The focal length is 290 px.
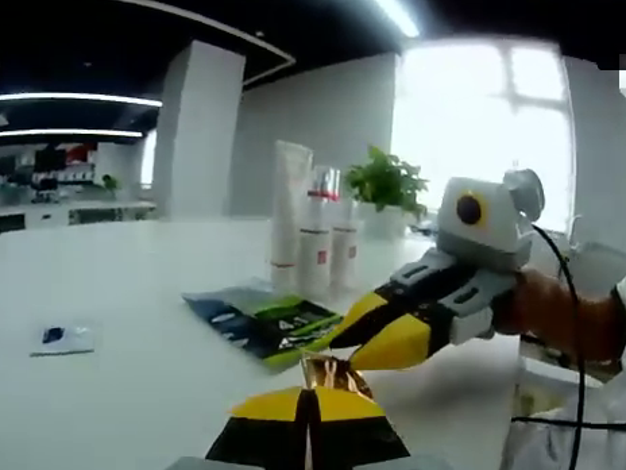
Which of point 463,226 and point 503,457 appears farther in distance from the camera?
point 463,226

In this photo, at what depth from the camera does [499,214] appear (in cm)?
17.0

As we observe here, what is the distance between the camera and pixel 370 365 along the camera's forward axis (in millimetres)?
140

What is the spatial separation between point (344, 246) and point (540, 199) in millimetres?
244

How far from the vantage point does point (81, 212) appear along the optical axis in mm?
1940

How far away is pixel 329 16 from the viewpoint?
2174mm

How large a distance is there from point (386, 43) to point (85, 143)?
5.153 meters

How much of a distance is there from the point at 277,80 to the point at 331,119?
1.054 metres

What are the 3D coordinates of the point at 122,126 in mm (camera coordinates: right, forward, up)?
(-3603, 4303, 2165)

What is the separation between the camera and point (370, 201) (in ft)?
3.602

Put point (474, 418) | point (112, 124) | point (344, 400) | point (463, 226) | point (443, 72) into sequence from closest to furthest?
point (344, 400) → point (474, 418) → point (463, 226) → point (443, 72) → point (112, 124)

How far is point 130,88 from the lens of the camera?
3287 millimetres

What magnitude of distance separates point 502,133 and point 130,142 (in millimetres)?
5765

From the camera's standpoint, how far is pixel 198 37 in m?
2.363

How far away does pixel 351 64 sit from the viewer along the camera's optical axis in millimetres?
2678

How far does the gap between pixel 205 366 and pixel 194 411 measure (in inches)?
1.89

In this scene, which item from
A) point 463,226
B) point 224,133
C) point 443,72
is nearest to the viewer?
point 463,226

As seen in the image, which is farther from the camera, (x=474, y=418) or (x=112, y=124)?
(x=112, y=124)

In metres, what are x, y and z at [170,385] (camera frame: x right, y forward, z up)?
(-0.088, 0.143, -0.092)

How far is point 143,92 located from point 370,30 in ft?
11.220

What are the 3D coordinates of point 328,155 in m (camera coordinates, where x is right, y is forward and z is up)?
(0.164, 2.898, 0.820)

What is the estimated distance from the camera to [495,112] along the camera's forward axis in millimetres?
1965

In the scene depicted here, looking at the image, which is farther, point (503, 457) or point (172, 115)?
point (172, 115)
